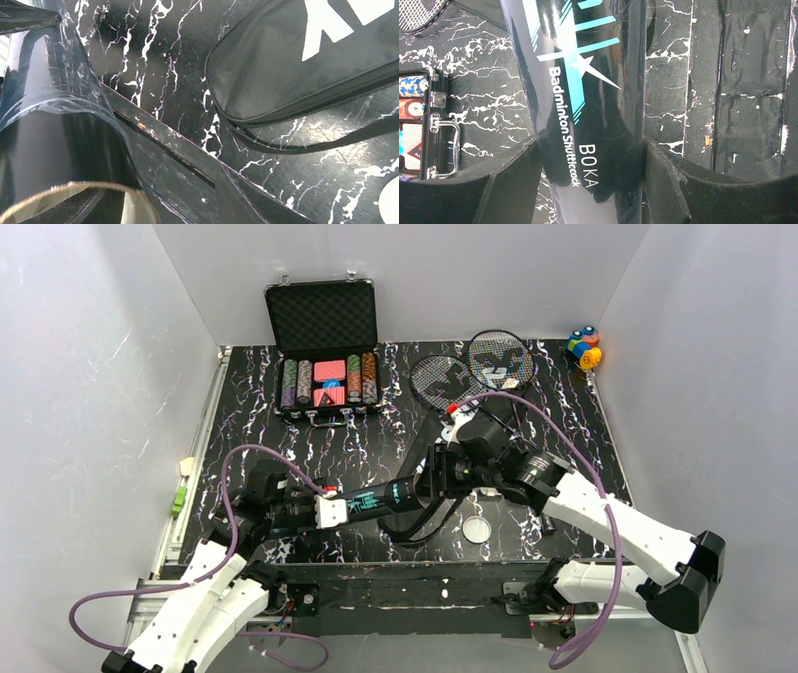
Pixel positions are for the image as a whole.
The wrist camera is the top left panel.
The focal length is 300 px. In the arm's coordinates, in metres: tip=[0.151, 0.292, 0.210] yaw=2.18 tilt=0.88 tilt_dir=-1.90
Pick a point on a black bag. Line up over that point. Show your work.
Black bag: pixel (352, 40)
Going straight down, the gripper lands at: (170, 174)
Error right in the picture: about 0.052 m
Error up in the picture: about 0.077 m
Picture right, in the arm's axes = (cos(yaw), sin(yaw)) = (cos(2.18), sin(2.18)) = (-0.572, 0.820)
Picture up, in the arm's axes = (-sin(yaw), cos(yaw)) = (-0.820, -0.572)
Move = error right * picture right + error up * picture up = 0.052 * (-0.572, 0.820) + 0.077 * (-0.820, -0.572) = (-0.093, -0.001) m
New position = tip + move = (0.151, 0.292) + (-0.093, -0.001) = (0.058, 0.291) m
Distance to move = sqrt((-0.093)^2 + (-0.001)^2) = 0.093 m
Lined up already (within 0.02 m)? 0.093 >= 0.02, so no
